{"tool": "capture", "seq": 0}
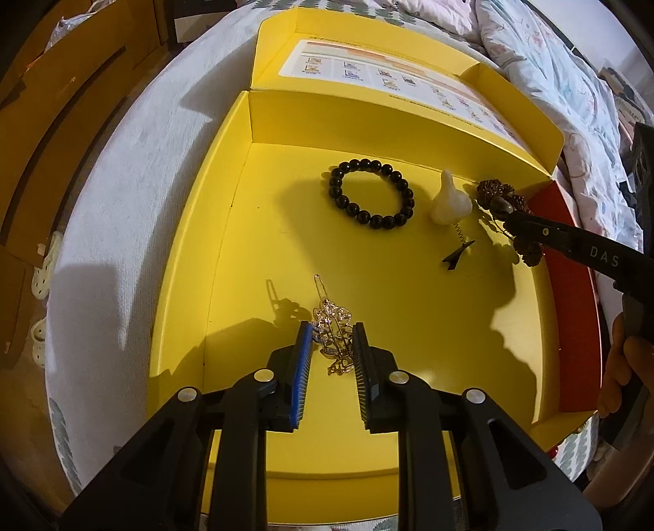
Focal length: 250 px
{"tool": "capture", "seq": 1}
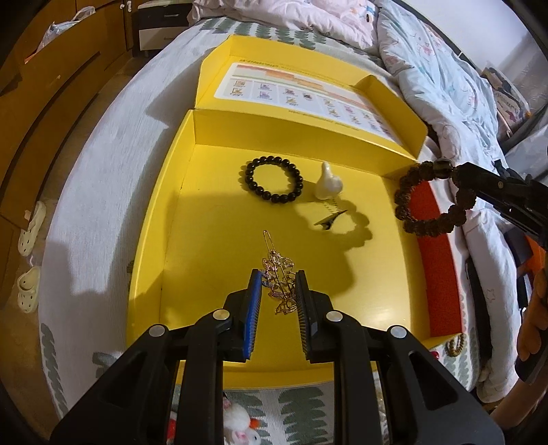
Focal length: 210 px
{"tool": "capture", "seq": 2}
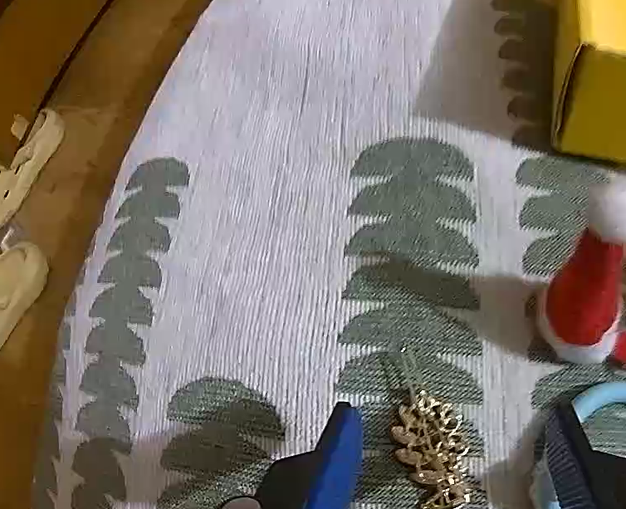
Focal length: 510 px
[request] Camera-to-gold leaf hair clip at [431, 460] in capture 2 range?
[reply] About 14.4 centimetres.
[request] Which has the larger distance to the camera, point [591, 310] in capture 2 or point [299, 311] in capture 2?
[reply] Point [299, 311] in capture 2 lies farther out.
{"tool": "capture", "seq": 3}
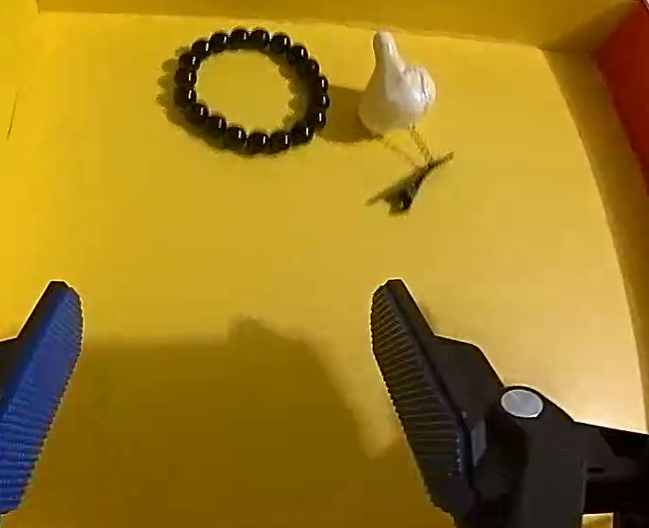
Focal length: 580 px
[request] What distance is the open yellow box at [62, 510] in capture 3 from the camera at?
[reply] About 17.1 centimetres from the camera.
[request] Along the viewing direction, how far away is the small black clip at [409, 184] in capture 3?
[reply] About 24.4 centimetres.
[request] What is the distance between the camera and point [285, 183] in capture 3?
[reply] Its depth is about 23.1 centimetres.
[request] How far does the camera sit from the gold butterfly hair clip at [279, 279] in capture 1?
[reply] About 13.0 centimetres from the camera.
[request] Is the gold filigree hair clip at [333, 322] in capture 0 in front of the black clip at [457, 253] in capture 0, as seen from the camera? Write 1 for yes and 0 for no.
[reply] 1
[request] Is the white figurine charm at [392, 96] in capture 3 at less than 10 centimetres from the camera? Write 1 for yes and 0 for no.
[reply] 0
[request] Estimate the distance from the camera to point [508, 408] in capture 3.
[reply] About 8.4 centimetres from the camera.
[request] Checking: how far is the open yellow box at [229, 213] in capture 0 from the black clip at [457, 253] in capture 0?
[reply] approx 17.0 centimetres
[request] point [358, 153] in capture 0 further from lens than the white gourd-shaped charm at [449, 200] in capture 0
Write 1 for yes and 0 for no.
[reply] 1
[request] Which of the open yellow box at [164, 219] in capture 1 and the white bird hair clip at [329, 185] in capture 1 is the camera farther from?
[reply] The white bird hair clip is deeper.
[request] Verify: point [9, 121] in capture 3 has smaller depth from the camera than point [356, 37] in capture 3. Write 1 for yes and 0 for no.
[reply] 1
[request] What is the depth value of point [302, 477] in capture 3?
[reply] It's about 19.5 centimetres away.
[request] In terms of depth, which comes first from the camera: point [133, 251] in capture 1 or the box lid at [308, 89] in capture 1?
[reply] Should be point [133, 251] in capture 1.
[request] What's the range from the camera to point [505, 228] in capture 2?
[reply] 17.5 centimetres or so.
